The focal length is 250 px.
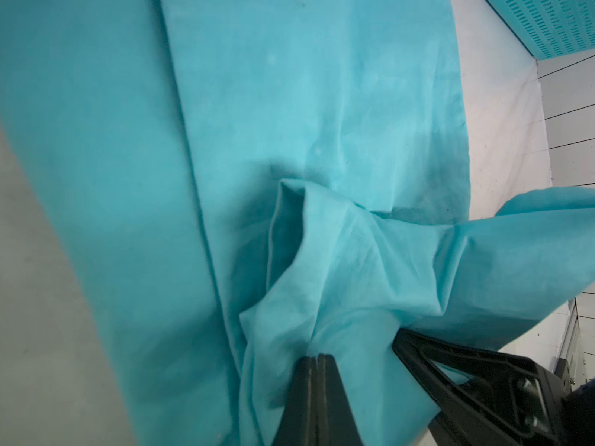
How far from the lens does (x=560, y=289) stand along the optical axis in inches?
4.79

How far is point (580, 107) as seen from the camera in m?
0.450

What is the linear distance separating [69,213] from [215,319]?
0.176 feet

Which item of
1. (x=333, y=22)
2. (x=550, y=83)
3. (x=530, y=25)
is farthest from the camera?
(x=550, y=83)

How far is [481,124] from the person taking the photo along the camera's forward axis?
0.270 metres

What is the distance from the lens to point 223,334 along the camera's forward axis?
3.85 inches

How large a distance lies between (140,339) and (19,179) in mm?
52

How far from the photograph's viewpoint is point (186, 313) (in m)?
0.090

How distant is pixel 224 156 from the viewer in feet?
0.292

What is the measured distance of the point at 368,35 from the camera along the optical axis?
0.130m

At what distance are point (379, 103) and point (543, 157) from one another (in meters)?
0.530

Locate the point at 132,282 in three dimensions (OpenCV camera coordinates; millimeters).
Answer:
(-51, 17, 81)

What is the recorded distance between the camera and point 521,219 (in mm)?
127

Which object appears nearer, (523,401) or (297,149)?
(297,149)

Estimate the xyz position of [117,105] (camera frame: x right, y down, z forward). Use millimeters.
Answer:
(-53, -33, 77)

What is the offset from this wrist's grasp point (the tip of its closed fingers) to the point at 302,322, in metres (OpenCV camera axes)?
(-0.003, -0.016, -0.001)

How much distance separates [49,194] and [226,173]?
4.7 centimetres

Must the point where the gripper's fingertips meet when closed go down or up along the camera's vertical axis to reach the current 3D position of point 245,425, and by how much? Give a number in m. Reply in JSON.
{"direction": "down", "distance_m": 0.022}

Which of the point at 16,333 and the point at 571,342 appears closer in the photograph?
the point at 16,333

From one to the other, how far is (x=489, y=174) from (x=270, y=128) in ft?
0.960

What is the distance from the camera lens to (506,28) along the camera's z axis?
1.137 ft

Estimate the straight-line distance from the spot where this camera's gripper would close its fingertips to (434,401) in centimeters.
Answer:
9.2

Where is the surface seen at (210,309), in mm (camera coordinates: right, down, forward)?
(-32, 30, 94)

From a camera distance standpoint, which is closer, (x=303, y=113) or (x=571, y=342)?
(x=303, y=113)

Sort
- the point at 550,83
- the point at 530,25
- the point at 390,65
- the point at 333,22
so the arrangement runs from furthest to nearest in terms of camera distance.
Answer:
the point at 550,83 > the point at 530,25 > the point at 390,65 > the point at 333,22

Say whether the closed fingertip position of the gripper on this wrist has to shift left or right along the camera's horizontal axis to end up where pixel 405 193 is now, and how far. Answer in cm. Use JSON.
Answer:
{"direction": "right", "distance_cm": 5.9}

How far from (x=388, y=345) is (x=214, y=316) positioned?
99 millimetres
